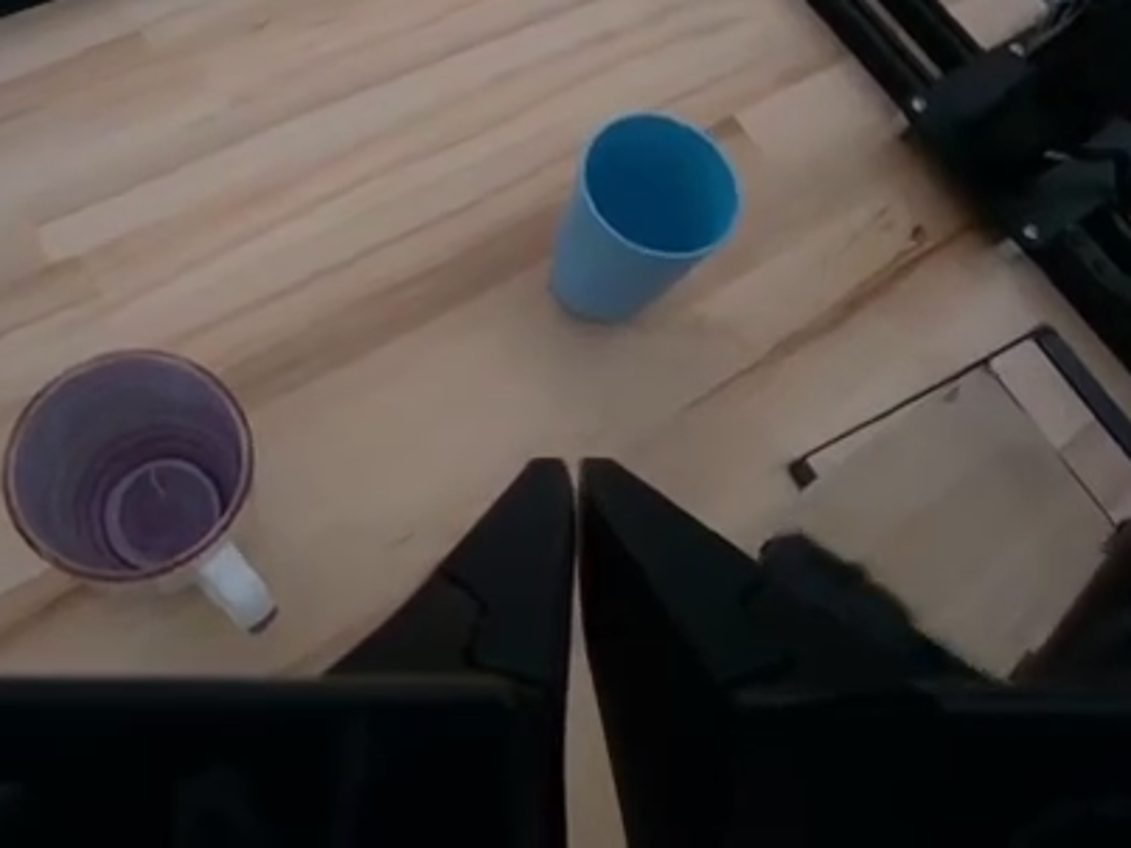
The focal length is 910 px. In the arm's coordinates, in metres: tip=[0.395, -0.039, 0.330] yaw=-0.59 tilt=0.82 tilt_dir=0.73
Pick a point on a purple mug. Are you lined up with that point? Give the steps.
Purple mug: at (130, 442)
Going straight down, the gripper lands at: (326, 704)
Offset right in the picture ≈ -0.094 m
Offset up in the picture ≈ 0.098 m
Picture right, in the arm's axes = (cos(yaw), sin(yaw)) = (cos(-0.59), sin(-0.59)) = (0.831, -0.556)
Picture up, in the arm's axes = (-sin(yaw), cos(yaw)) = (0.556, 0.831)
Move = offset right * picture right + offset up * picture up = -0.094 * (0.831, -0.556) + 0.098 * (0.556, 0.831) = (-0.024, 0.134) m
New position = tip + move = (0.395, -0.039) + (-0.024, 0.134) = (0.371, 0.095) m
Distance to move = sqrt((-0.024)^2 + 0.134^2) = 0.136 m
Lined up (within 0.02 m)? 0.136 >= 0.02, so no
